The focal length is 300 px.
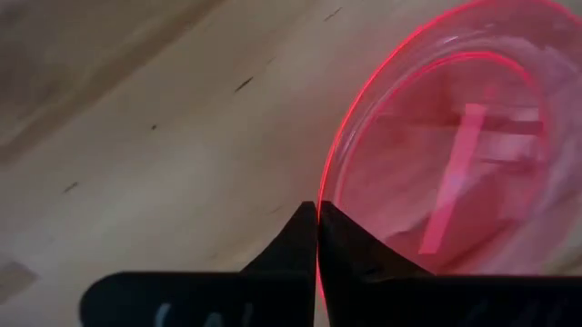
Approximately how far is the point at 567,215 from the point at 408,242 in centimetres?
10.0

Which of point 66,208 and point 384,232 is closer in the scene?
point 66,208

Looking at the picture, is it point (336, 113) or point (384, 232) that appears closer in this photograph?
point (336, 113)

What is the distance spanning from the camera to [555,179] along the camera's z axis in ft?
0.511

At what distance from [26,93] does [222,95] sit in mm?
63

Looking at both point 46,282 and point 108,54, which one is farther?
point 46,282

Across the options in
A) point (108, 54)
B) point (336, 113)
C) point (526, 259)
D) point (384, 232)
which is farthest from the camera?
point (526, 259)

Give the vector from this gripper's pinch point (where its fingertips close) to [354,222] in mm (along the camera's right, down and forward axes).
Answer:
(8, -3, -23)

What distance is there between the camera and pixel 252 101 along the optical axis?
111 mm

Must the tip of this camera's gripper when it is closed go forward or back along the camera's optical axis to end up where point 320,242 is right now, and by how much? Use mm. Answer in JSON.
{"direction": "back", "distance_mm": 23}

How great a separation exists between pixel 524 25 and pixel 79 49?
16.7cm

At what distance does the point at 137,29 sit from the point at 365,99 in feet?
0.280

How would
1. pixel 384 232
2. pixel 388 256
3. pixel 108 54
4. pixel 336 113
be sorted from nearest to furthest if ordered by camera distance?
pixel 388 256, pixel 108 54, pixel 336 113, pixel 384 232

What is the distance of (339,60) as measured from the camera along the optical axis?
0.111 m

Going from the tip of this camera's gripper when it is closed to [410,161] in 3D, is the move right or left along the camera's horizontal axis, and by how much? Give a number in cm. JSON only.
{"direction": "right", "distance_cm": 4.4}

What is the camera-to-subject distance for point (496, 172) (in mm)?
147

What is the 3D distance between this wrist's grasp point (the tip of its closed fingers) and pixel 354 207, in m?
0.035

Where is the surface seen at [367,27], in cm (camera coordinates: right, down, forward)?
(2.8, -5.1, 10.8)

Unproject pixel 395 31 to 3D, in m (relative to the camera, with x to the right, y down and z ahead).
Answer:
(0.039, -0.051, 0.111)

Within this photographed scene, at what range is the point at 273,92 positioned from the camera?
4.37 inches

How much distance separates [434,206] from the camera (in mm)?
148

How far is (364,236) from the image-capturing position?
0.251 ft

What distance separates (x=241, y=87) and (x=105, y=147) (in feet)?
0.180

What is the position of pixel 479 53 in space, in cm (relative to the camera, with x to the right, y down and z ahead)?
(7.8, -4.7, 12.1)

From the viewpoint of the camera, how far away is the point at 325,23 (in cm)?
10.5

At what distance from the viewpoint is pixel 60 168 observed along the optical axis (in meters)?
0.107

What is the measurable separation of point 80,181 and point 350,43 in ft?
0.375
